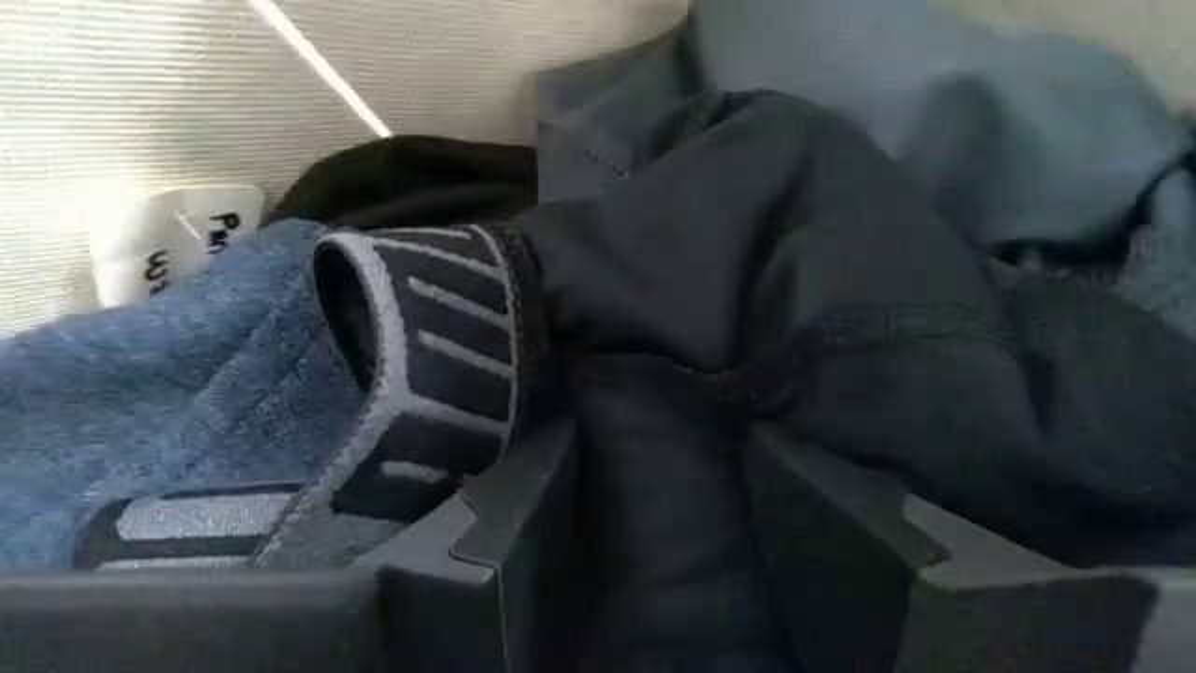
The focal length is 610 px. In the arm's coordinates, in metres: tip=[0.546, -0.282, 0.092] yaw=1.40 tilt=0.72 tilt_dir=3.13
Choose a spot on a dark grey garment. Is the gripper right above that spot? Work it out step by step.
Dark grey garment: at (654, 468)
Where the gripper would land: (659, 441)
Offset right in the image: about -0.001 m
Offset up in the image: about -0.005 m
Image right, in the arm's axes = (cos(yaw), sin(yaw)) = (cos(1.40), sin(1.40)) = (0.170, 0.985)
Image up, in the arm's axes = (-sin(yaw), cos(yaw)) = (-0.985, 0.170)
Move = offset right * image right + offset up * image up = -0.001 * (0.170, 0.985) + (-0.005) * (-0.985, 0.170) = (0.005, -0.002) m
Target = tip + move = (0.546, -0.282) + (0.005, -0.002) = (0.551, -0.284) m
Length of the move = sqrt(0.005^2 + (-0.002)^2) = 0.005 m
Lined up (within 0.02 m)? 0.005 < 0.02, so yes
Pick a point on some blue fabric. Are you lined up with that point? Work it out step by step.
Blue fabric: at (169, 372)
Where the gripper would land: (659, 441)
Offset right in the image: about -0.095 m
Offset up in the image: about 0.013 m
Image right, in the arm's axes = (cos(yaw), sin(yaw)) = (cos(1.40), sin(1.40)) = (0.170, 0.985)
Image up, in the arm's axes = (-sin(yaw), cos(yaw)) = (-0.985, 0.170)
Move = offset right * image right + offset up * image up = -0.095 * (0.170, 0.985) + 0.013 * (-0.985, 0.170) = (-0.029, -0.091) m
Target = tip + move = (0.546, -0.282) + (-0.029, -0.091) = (0.517, -0.373) m
Length of the move = sqrt((-0.029)^2 + (-0.091)^2) = 0.096 m
Lined up (within 0.02 m)? 0.096 >= 0.02, so no
